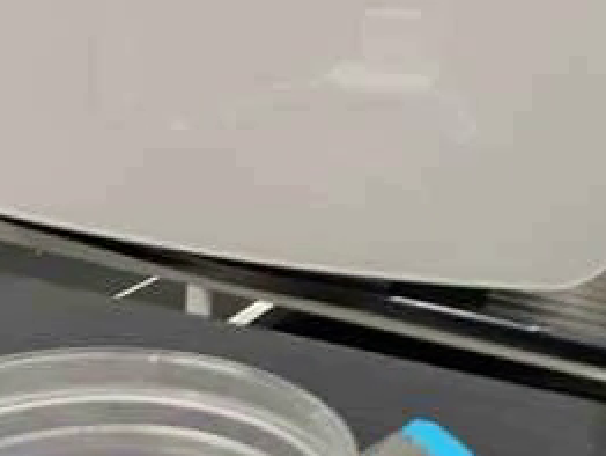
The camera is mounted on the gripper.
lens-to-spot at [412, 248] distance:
32.7 cm
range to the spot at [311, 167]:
32.9 cm
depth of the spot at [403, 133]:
31.8 cm
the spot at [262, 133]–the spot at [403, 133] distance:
4.4 cm
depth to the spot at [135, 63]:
33.3 cm
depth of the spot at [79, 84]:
33.9 cm
